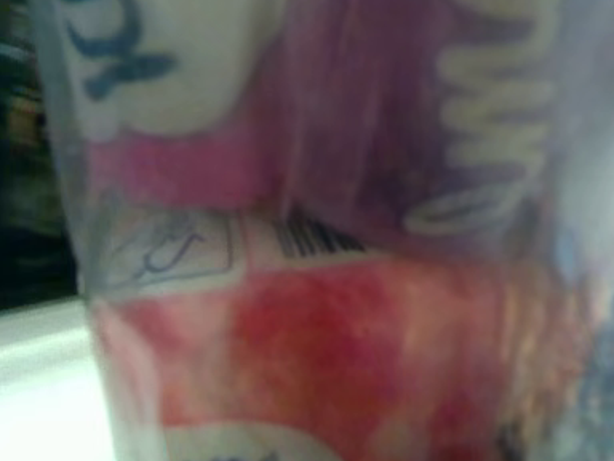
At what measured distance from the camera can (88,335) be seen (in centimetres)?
45.9

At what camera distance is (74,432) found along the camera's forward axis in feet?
1.55

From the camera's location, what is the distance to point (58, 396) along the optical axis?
1.482 feet

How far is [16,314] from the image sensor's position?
0.45m
